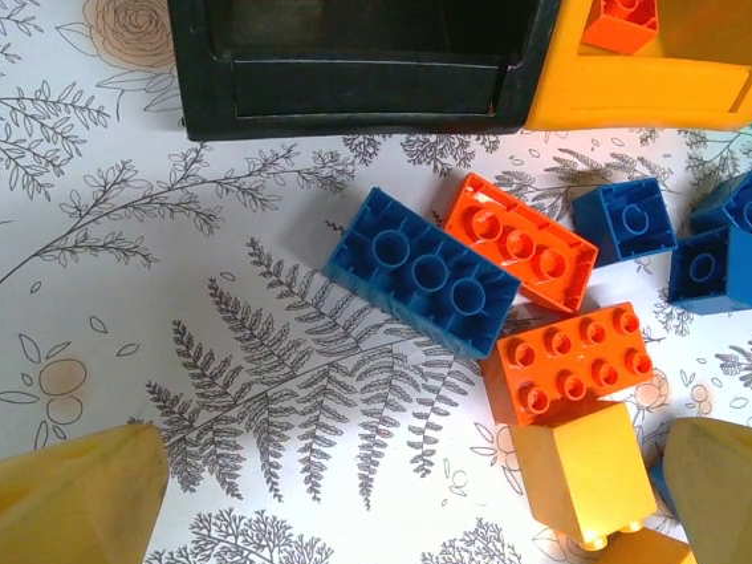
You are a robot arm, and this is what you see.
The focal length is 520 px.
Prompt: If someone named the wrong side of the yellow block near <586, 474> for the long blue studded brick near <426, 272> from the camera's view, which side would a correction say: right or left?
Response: left

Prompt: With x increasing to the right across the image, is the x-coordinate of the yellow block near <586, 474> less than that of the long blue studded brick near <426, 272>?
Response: no

